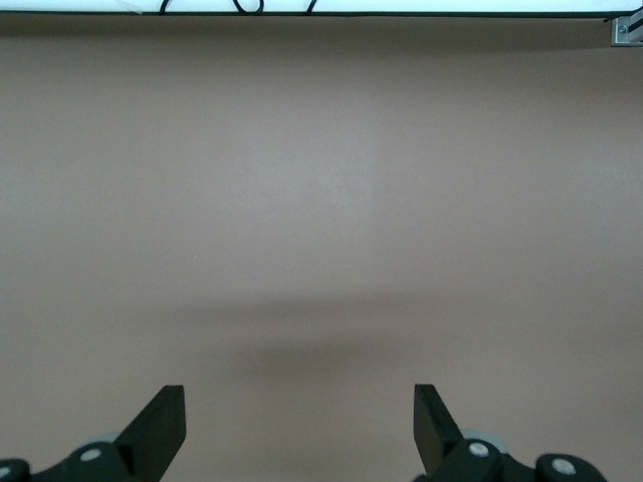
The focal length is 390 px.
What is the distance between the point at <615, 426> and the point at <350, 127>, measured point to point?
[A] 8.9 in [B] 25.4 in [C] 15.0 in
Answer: B
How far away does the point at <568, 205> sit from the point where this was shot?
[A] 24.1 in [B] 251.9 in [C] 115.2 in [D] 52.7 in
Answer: A
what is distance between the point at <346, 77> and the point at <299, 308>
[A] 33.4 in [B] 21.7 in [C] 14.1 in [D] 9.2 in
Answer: C
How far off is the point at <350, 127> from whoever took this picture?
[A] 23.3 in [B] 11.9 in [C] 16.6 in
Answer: A
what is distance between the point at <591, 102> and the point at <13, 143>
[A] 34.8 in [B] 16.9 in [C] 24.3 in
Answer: A
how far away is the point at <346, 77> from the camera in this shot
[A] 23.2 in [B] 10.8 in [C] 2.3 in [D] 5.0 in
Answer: A
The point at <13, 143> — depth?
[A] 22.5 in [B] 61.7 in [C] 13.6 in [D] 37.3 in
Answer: A
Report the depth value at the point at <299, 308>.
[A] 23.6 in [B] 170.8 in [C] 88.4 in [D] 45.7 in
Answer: A
